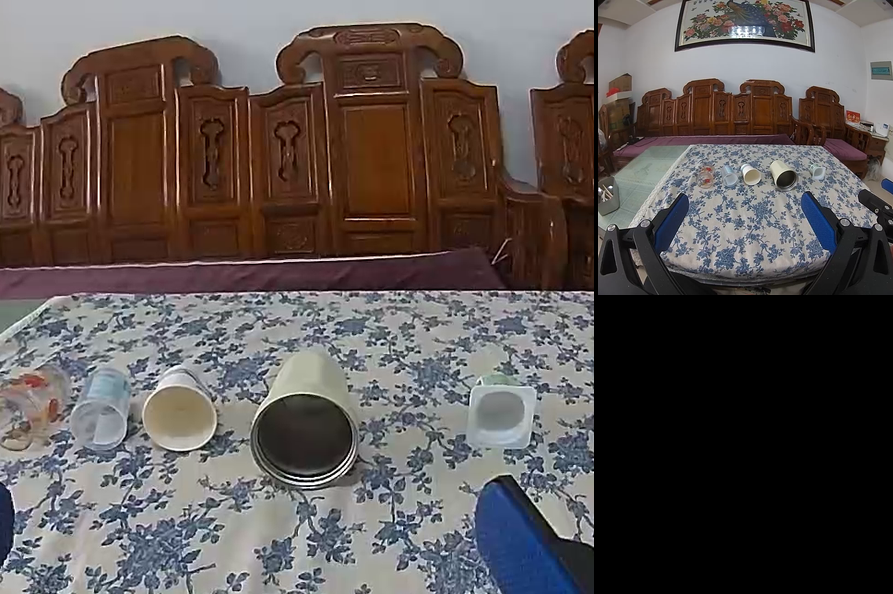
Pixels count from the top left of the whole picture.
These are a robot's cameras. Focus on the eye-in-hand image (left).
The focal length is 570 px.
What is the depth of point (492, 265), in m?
1.309
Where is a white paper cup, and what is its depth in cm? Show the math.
Location: (181, 410)
Opposite edges: (148, 434), (208, 392)
Size in the image = √((208 - 148)² + (434 - 392)²) = 73 px
Physical size ≈ 7.3 cm
Distance = focal length · physical size / size in the image = 570 · 7.3 / 73 = 57.0 cm
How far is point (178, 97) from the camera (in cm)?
159.7
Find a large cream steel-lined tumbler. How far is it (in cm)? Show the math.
Location: (305, 425)
Opposite edges: (249, 439), (355, 405)
Size in the image = √((355 - 249)² + (439 - 405)²) = 111 px
Physical size ≈ 9.3 cm
Distance = focal length · physical size / size in the image = 570 · 9.3 / 111 = 47.8 cm
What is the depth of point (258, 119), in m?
1.554
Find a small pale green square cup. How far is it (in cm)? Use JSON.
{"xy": [499, 410], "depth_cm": 48.8}
